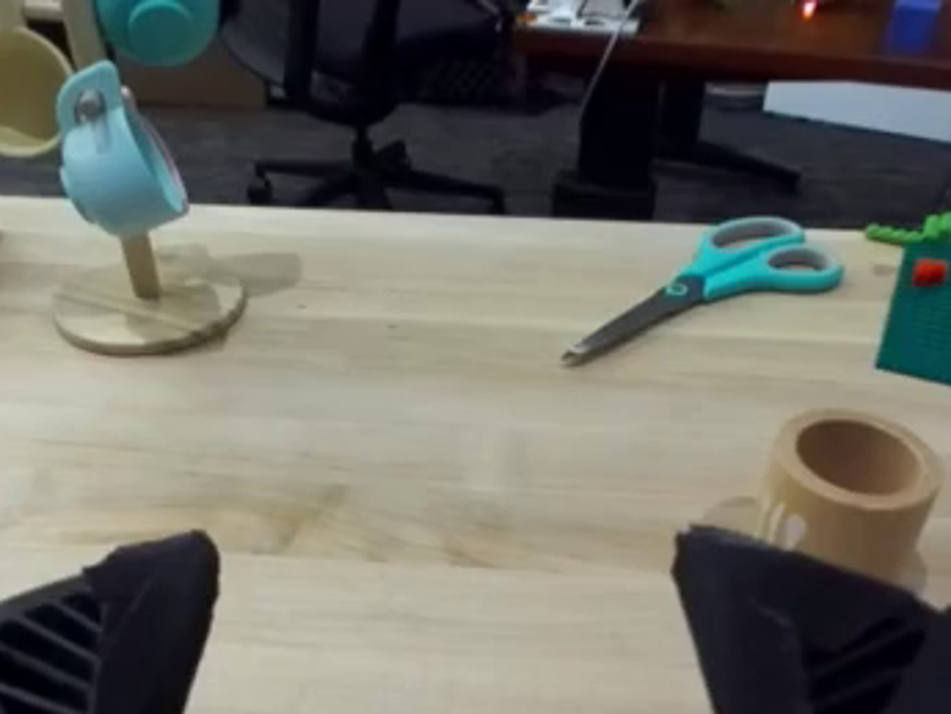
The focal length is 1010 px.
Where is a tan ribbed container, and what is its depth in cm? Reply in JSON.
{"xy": [853, 522], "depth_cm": 35.0}
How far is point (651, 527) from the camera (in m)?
0.42
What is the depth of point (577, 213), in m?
1.45
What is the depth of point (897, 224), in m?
2.53
